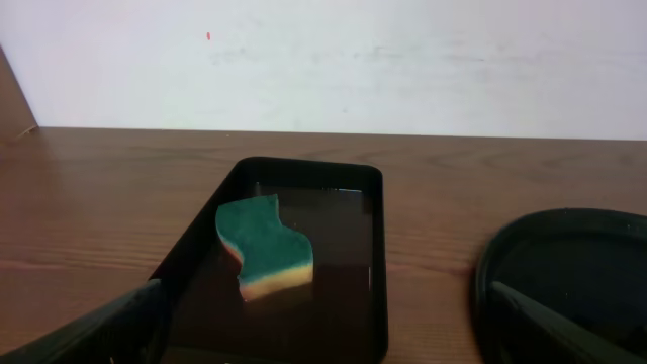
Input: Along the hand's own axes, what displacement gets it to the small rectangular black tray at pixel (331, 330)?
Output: right: 0.2 inches, down: 6.0 inches, forward: 4.5 inches
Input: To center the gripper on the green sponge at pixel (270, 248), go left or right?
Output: left
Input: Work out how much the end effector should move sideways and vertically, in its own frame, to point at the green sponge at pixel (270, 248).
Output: left: 2.0 inches, down: 4.6 inches
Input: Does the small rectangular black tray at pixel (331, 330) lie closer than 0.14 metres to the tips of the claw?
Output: no
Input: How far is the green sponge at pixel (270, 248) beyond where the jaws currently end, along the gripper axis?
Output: approximately 7.0 inches
